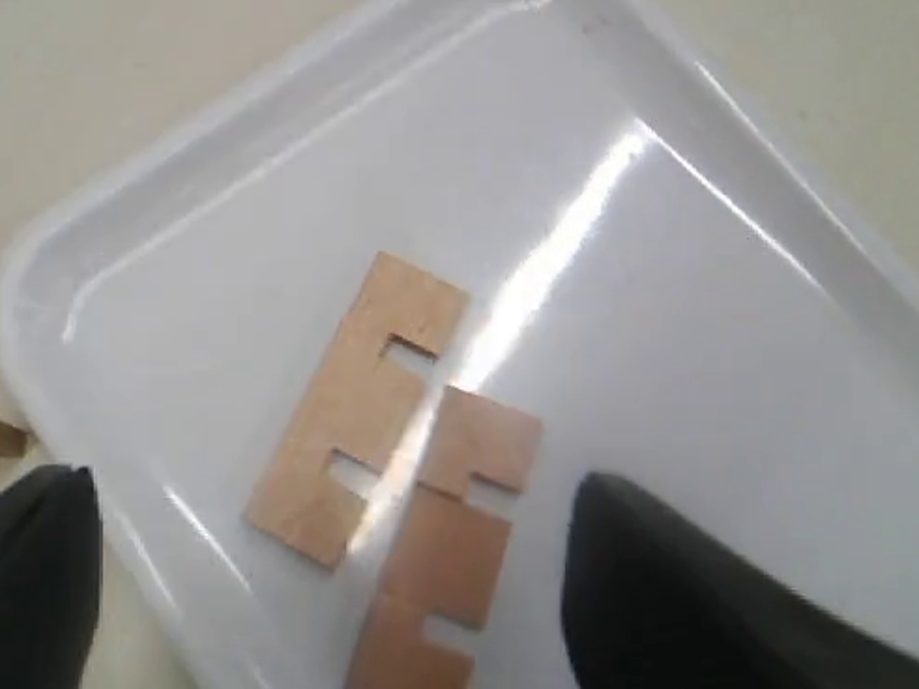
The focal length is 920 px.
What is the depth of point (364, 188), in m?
0.243
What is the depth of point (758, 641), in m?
0.077
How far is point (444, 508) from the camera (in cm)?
21.8
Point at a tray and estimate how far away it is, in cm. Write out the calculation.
Position in the image: (714, 337)
Edges: (172, 637), (847, 208)
Apparent size = √((847 - 172)² + (637 - 208)²) = 800 px
Real size ≈ 19.4 cm
Distance from the camera = focal length · real size / apparent size = 920 · 19.4 / 800 = 22.3 cm
